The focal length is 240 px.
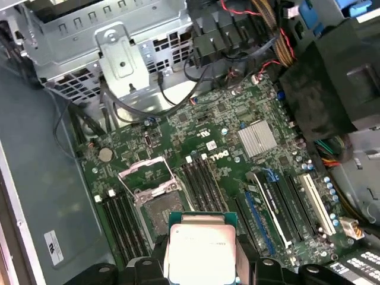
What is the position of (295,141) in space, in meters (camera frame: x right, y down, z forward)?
(0.154, -0.005, 0.338)

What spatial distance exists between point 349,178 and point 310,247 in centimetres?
10.8

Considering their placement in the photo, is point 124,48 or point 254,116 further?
point 254,116

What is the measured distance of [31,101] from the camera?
0.931 ft

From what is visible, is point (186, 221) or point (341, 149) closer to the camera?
point (186, 221)

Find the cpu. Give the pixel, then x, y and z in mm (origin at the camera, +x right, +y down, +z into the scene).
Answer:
(201, 252), at (8, 64, 140)

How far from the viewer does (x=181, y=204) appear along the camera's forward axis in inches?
12.93

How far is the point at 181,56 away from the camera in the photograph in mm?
347

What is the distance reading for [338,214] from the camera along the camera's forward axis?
1.069ft

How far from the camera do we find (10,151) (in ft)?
0.69

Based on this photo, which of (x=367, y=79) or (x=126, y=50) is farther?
(x=126, y=50)

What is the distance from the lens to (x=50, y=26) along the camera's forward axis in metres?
0.28

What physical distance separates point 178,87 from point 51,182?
0.22m

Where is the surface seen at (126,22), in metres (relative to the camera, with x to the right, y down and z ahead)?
(-0.074, -0.144, 0.276)

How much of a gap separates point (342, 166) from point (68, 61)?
366mm

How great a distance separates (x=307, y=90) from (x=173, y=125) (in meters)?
0.18

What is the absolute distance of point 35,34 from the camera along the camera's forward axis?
24.8 centimetres

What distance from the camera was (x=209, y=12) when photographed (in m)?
0.28
